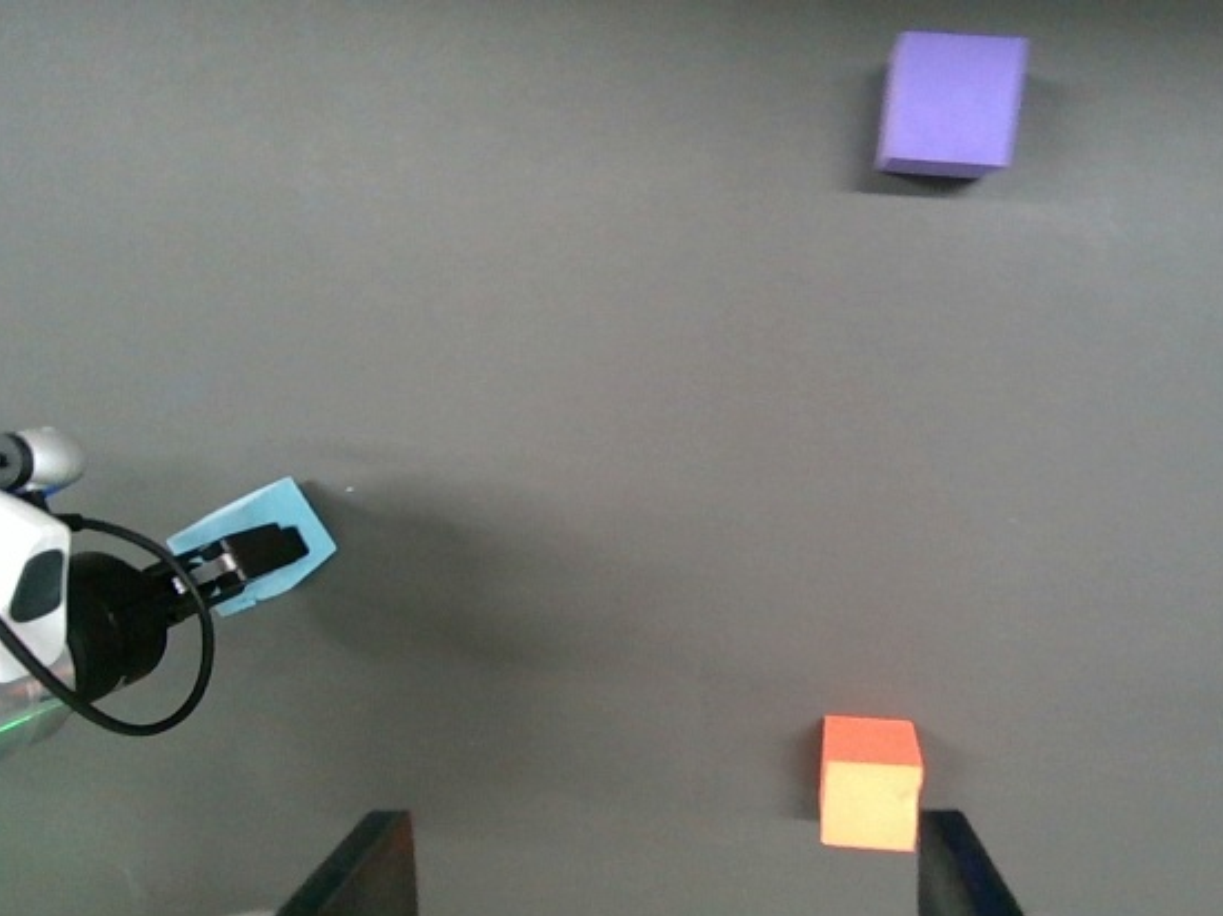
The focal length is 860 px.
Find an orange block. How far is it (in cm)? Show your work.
Location: (870, 781)
Edges: (867, 849), (874, 716)
Apparent span = sqrt((874 - 867)^2 + (849 - 716)^2) = 133 px
Real span: about 8.7 cm
Distance = focal length * real span / apparent span = 860 * 8.7 / 133 = 56.3 cm
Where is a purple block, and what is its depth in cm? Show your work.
Location: (952, 105)
Edges: (883, 97), (1018, 113)
Apparent span = sqrt((1018 - 883)^2 + (113 - 97)^2) = 136 px
Real span: about 6.8 cm
Distance = focal length * real span / apparent span = 860 * 6.8 / 136 = 43.0 cm
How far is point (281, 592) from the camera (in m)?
0.577
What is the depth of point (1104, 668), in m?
0.569
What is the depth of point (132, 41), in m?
0.521
